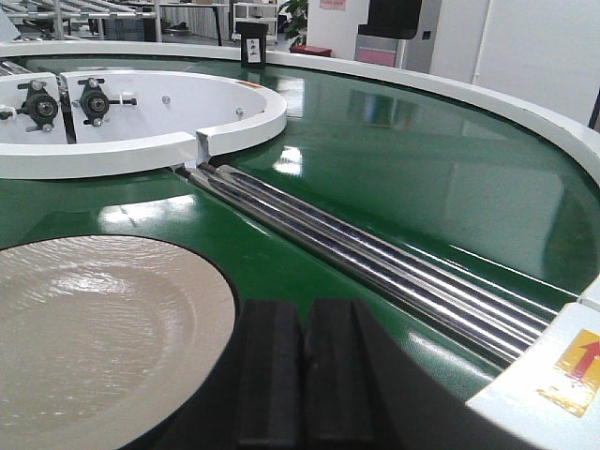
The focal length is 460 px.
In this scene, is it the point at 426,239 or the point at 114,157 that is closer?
the point at 426,239

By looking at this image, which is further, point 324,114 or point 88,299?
point 324,114

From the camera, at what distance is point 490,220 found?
0.557 metres

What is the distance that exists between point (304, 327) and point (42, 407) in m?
0.216

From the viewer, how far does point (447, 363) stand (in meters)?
0.347

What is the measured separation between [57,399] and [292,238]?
27.9 cm

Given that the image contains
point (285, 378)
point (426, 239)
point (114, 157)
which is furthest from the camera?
point (114, 157)

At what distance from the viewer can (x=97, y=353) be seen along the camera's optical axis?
0.287m

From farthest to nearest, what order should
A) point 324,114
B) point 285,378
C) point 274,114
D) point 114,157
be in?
1. point 324,114
2. point 274,114
3. point 114,157
4. point 285,378

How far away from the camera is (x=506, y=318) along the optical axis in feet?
1.303

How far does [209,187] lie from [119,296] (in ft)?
0.940

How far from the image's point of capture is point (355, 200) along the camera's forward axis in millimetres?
592

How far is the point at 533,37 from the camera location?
3.032 metres

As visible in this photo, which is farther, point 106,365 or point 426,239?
point 426,239

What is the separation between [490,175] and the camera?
0.697m

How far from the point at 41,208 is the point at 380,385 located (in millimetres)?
524

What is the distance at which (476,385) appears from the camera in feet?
1.082

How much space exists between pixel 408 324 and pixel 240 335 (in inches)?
12.18

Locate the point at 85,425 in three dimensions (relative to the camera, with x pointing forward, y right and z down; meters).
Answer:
(0.241, -0.110, 0.111)

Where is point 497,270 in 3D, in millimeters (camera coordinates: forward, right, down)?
(461, 195, 59)

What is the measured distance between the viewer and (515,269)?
0.464 metres

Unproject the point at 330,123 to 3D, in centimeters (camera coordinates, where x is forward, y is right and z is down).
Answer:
(91.8, 6.1, -17.3)
